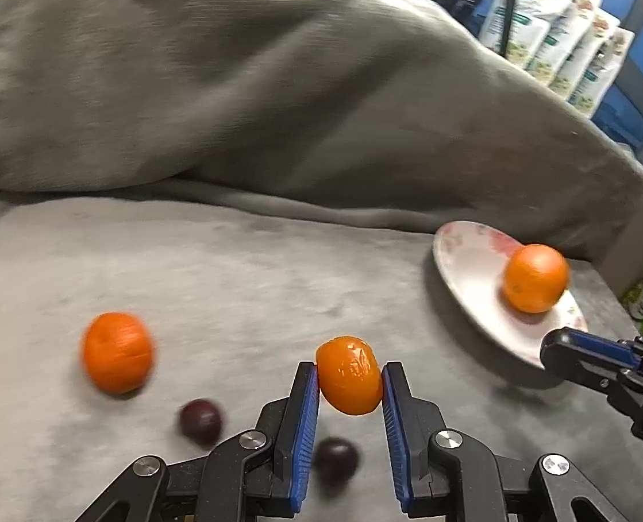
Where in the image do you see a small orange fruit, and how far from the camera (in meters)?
(349,373), 0.119 meters

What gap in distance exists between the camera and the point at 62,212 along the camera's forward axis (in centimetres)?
21.7

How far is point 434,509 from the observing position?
0.205 feet

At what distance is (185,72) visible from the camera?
0.202 m

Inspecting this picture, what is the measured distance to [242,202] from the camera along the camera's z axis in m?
0.286

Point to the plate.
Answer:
[467, 279]

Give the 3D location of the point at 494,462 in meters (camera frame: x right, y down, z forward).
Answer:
(0.038, 0.045, 0.063)

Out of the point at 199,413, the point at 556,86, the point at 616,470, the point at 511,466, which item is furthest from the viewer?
the point at 556,86

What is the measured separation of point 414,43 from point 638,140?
194.3 cm

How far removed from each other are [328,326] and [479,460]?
0.161 metres

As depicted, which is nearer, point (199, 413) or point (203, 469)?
point (203, 469)

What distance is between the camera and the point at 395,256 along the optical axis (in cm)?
29.9

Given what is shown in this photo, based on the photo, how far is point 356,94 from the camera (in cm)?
24.9

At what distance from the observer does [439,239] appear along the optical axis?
286 millimetres

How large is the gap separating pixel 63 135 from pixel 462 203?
379 millimetres

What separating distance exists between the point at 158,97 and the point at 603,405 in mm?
452

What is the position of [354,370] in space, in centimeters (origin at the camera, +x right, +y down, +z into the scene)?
(1.1, 3.8, 11.9)

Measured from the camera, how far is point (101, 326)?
0.476ft

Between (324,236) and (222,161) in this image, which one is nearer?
(222,161)
